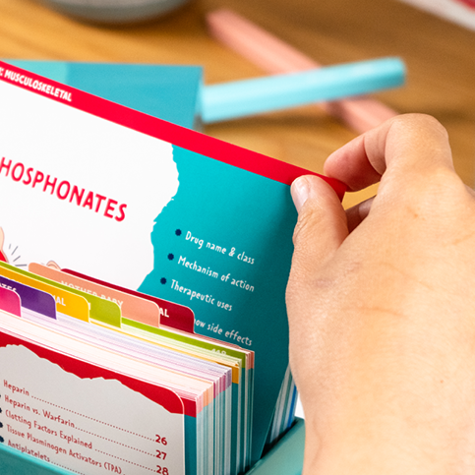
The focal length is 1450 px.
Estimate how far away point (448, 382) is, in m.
0.410
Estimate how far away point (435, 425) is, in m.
0.406
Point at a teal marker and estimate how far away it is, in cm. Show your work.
Pixel: (301, 88)
Edge pixels: (203, 105), (405, 70)
Span in the image = √((405 - 203)² + (105 - 70)²) = 205 px
Actual span ≈ 10.8 cm
Depth = focal length · actual span / span in the image = 1450 · 10.8 / 205 = 76.4 cm
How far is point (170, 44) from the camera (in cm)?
82.5
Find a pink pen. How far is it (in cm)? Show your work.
Pixel: (287, 64)
Edge pixels: (208, 13), (380, 123)
Span in the image = √((380 - 208)² + (123 - 13)²) = 204 px
Actual span ≈ 11.3 cm
Depth = focal length · actual span / span in the image = 1450 · 11.3 / 204 = 80.3 cm
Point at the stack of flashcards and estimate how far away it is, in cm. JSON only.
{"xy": [85, 289], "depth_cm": 48.9}
